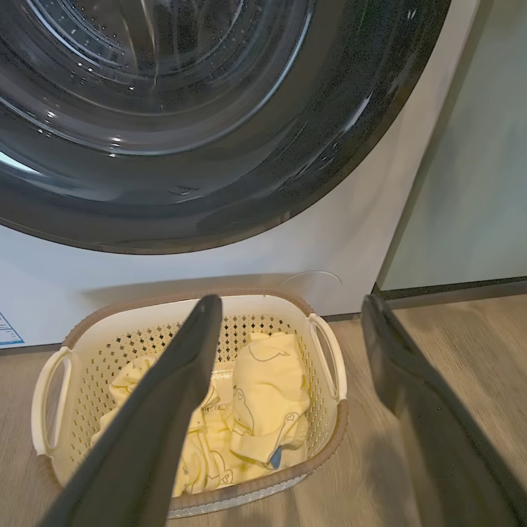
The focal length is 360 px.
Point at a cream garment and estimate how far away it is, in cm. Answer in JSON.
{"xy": [270, 403], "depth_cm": 42.7}
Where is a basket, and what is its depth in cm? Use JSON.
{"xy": [127, 331], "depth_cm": 45.1}
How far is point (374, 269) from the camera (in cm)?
54.3
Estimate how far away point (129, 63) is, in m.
0.327
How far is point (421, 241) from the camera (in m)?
0.516
